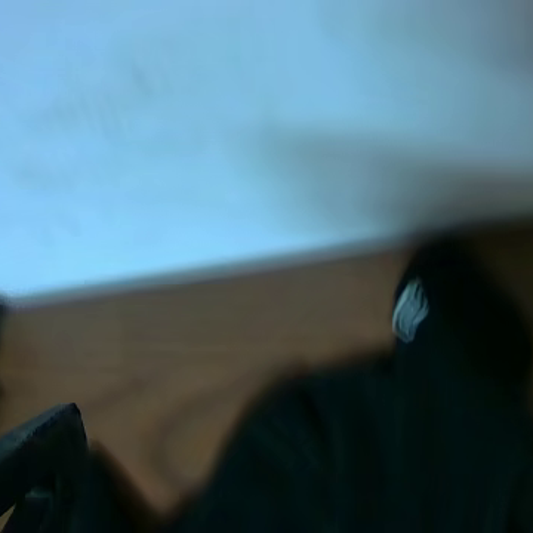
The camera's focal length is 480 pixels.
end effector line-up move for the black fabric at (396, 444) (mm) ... right: 36, down: 97
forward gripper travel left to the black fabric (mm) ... 96
